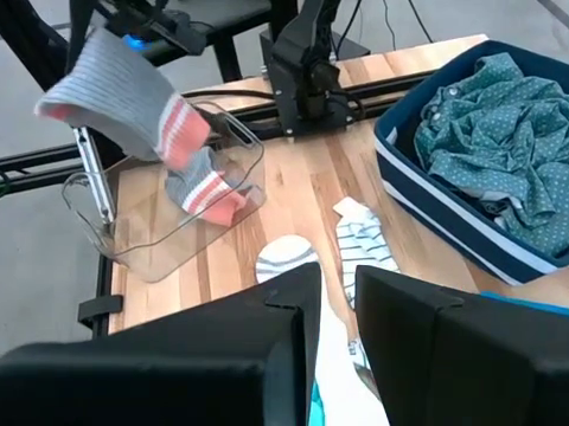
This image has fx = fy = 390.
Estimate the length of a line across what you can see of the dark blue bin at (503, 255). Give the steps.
Actual size ≈ 30.2 cm
Opposite edges: (474, 261), (556, 62)
Apparent size = √((556 − 474)² + (261 − 62)²) = 215 px
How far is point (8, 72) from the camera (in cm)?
247.8
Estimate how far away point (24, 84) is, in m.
2.389
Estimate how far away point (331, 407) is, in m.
0.438
